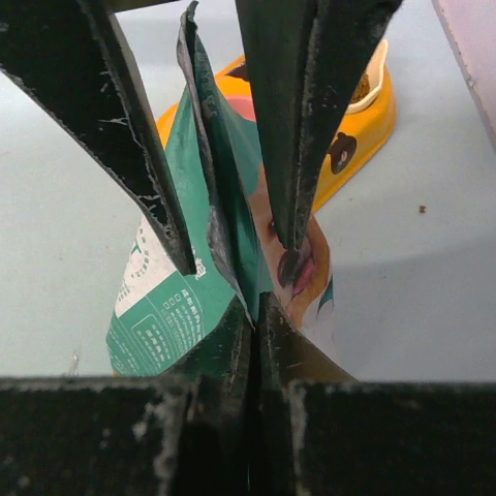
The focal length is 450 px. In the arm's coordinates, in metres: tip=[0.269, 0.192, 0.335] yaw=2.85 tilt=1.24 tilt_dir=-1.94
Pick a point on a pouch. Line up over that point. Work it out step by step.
Pouch: pixel (167, 311)
Spot straight below the gripper: (185, 375)
Error right in the picture ~ -0.027 m
Error up in the picture ~ 0.011 m
Picture right, in the arm's axes = (cos(yaw), sin(yaw)) = (cos(2.85), sin(2.85)) = (-0.958, 0.287)
Picture up, in the arm's axes = (-sin(yaw), cos(yaw)) = (-0.287, -0.958)
Move = error right * picture right + error up * picture up = -0.027 * (-0.958, 0.287) + 0.011 * (-0.287, -0.958) = (0.023, -0.018) m
Goal = tip + move = (0.269, 0.192) + (0.023, -0.018) = (0.292, 0.174) m
Distance to move = sqrt(0.023**2 + (-0.018)**2) = 0.029 m
Already lined up (within 0.02 m)? 0.029 >= 0.02, so no
